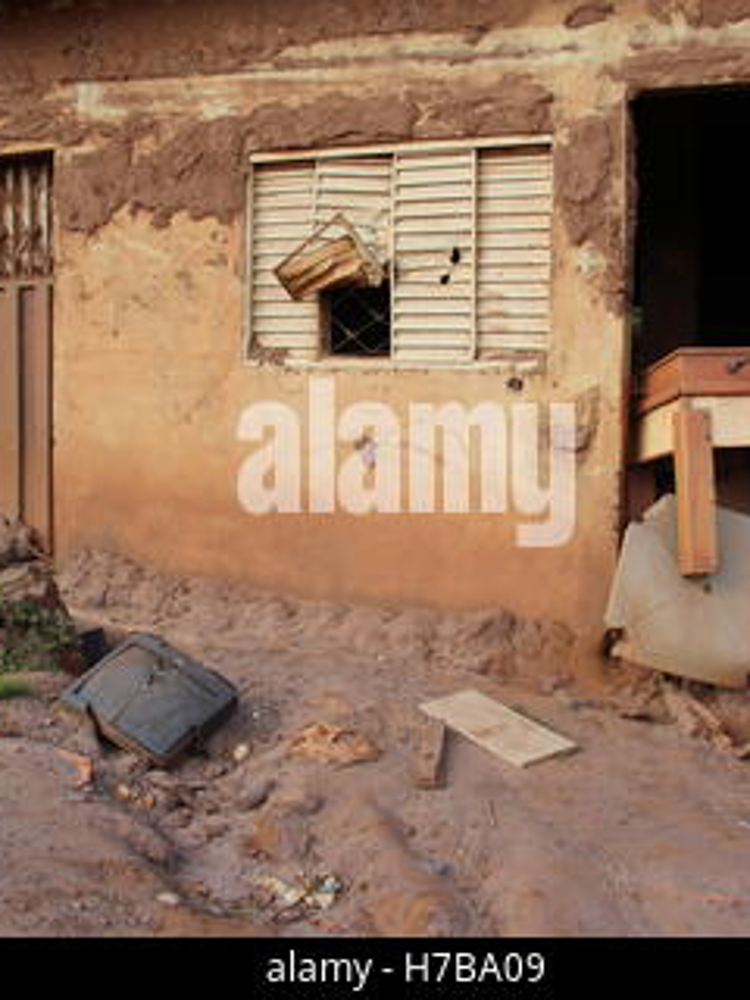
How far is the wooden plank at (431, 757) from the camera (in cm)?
445.9
